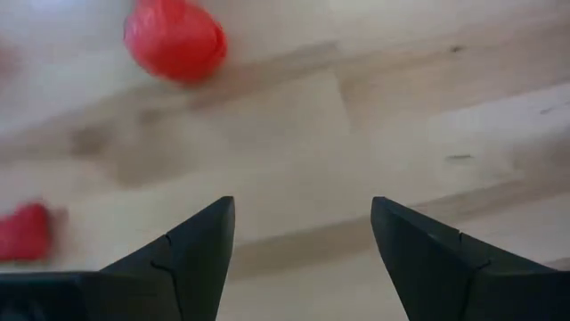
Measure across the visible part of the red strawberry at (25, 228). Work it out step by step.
True size ≈ 3.2 cm
Endpoints: (25, 204), (25, 259)
Apparent size = 259 − 204 = 55 px
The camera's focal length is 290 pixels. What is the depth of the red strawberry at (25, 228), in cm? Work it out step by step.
Depth = focal length × true size ÷ apparent size = 290 × 3.2 ÷ 55 = 16.9 cm
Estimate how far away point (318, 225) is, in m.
0.159
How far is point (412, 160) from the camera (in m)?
0.157
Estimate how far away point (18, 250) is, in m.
0.150
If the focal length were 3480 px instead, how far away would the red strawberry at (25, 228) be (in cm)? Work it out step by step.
Depth = focal length × true size ÷ apparent size = 3480 × 3.2 ÷ 55 = 202.5 cm
